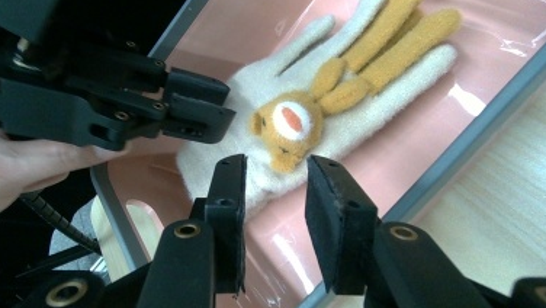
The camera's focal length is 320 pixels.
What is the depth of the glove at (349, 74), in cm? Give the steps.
Physical size ≈ 19.6 cm
Edges: (185, 183), (447, 10)
Apparent size = √((447 − 185)² + (183 − 10)²) = 314 px
Distance = focal length × physical size / apparent size = 320 × 19.6 / 314 = 20.0 cm
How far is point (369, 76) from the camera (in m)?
0.188
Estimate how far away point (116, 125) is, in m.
0.148
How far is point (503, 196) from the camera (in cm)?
16.3
